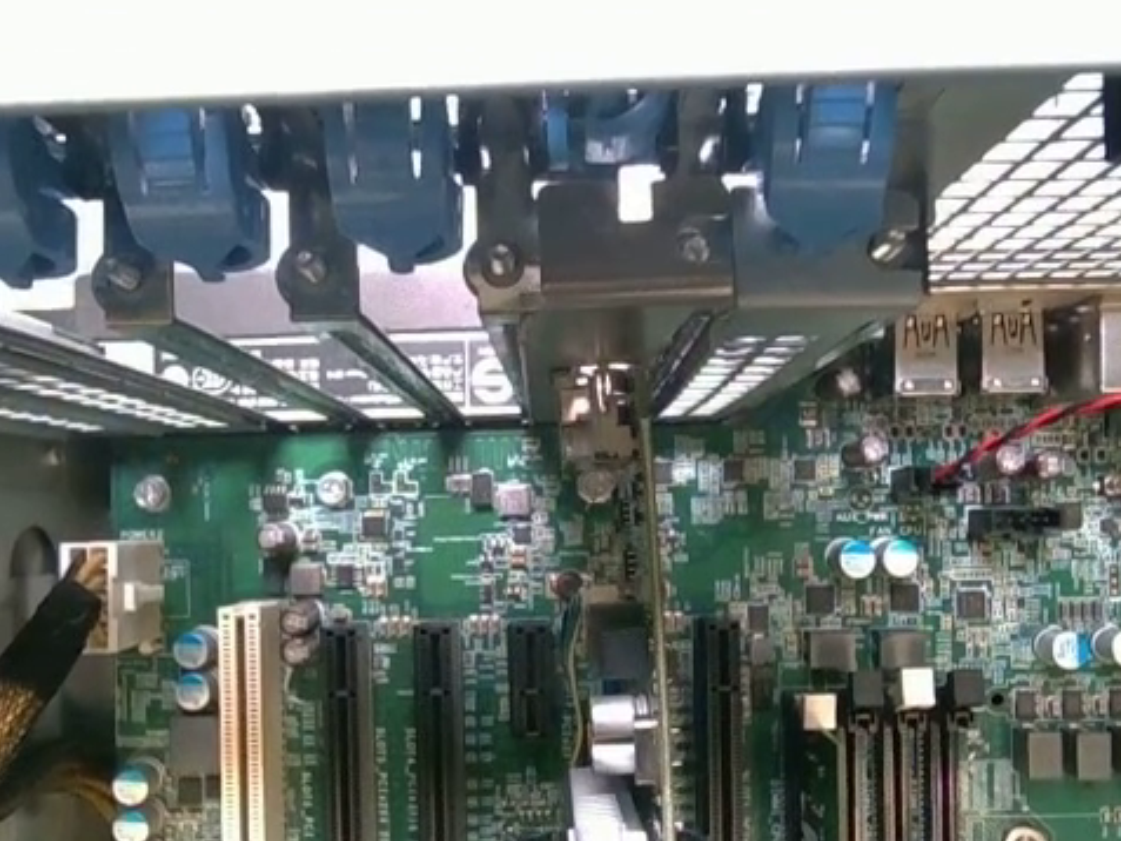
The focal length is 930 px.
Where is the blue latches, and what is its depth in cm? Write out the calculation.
Pixel: (388, 175)
Edge pixels: (332, 193), (449, 176)
Size in pixels = √((449 - 332)² + (193 - 176)²) = 118 px
True size ≈ 1.1 cm
Distance from the camera = focal length · true size / size in pixels = 930 · 1.1 / 118 = 8.7 cm
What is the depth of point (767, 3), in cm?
5.6
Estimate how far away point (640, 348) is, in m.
0.120
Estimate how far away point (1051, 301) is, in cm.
18.3
